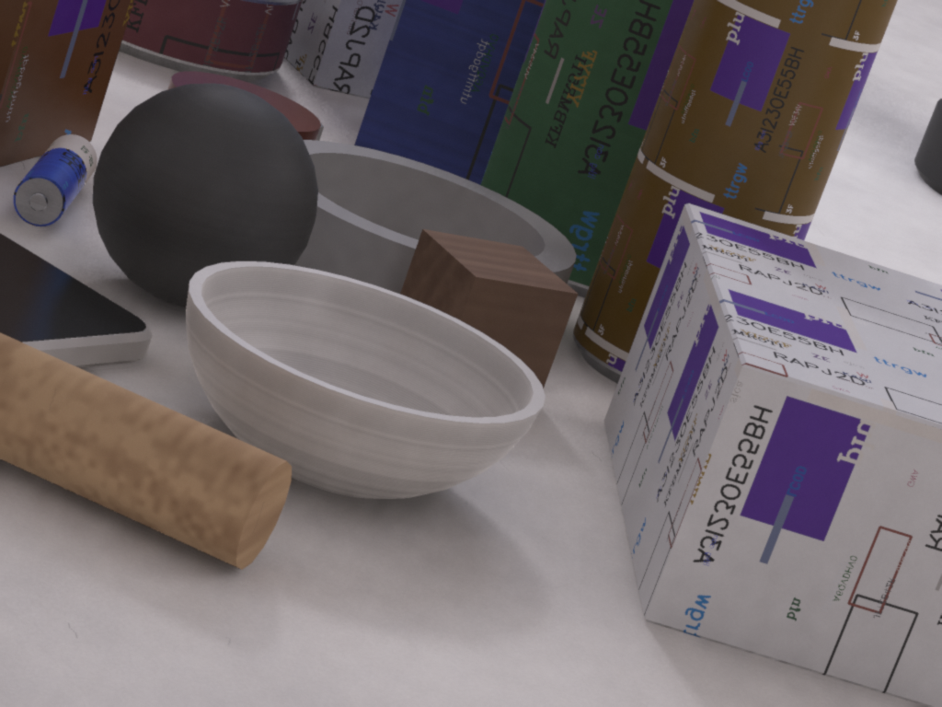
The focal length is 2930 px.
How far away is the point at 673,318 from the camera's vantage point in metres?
0.744

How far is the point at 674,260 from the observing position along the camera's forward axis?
0.767m

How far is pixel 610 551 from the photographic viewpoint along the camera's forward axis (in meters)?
0.705

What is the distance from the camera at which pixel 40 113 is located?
2.753ft

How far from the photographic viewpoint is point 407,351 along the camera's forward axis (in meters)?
0.728

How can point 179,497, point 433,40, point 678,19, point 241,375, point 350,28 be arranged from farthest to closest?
point 350,28 → point 433,40 → point 678,19 → point 241,375 → point 179,497

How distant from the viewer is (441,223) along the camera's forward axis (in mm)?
889

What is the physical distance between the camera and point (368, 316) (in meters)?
0.729

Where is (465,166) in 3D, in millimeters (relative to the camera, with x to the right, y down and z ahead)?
(-2, -63, 979)

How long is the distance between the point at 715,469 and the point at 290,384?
97 mm

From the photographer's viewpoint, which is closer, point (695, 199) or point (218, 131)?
point (218, 131)

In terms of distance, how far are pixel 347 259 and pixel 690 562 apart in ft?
0.597

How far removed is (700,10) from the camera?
81.2 centimetres

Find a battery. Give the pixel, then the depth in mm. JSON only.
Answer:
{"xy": [54, 180], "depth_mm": 787}

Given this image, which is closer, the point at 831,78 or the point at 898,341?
the point at 898,341

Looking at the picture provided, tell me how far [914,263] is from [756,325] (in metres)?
0.429

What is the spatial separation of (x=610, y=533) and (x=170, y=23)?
0.343 meters

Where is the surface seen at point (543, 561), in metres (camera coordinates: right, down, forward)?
(0.017, 0.049, 0.685)
